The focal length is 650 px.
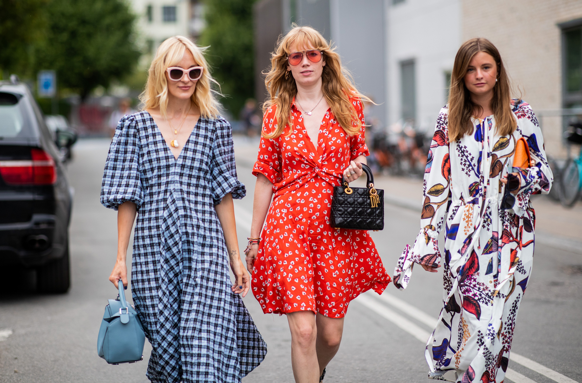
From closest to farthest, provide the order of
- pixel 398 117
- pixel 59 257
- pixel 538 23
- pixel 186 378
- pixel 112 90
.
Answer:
1. pixel 186 378
2. pixel 59 257
3. pixel 538 23
4. pixel 398 117
5. pixel 112 90

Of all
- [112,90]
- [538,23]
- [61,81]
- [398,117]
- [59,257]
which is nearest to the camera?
[59,257]

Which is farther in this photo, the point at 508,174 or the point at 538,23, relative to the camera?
the point at 538,23

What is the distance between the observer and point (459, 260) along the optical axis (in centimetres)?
309

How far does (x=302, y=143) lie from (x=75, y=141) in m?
4.37

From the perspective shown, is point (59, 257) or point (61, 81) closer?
point (59, 257)

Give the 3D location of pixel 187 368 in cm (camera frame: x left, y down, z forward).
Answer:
(45, 78, 286)

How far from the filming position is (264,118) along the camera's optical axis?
331cm

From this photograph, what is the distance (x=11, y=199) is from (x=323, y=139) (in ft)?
10.5

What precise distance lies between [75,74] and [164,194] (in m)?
44.0

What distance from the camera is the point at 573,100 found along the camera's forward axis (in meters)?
12.7

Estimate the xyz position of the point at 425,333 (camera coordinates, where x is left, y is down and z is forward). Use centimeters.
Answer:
(-101, 107, 489)

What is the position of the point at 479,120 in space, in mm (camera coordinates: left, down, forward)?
(-915, -345, 3152)

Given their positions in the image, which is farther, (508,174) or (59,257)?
(59,257)

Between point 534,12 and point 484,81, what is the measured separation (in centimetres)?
1168

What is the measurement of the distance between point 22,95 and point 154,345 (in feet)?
11.6

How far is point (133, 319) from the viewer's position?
284cm

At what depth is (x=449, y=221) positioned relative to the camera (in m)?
3.17

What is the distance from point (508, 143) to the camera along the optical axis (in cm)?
307

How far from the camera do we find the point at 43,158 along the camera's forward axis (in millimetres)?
5387

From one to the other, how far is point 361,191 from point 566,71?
11.3 metres

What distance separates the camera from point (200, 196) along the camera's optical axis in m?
3.03

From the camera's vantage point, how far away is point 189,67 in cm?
309
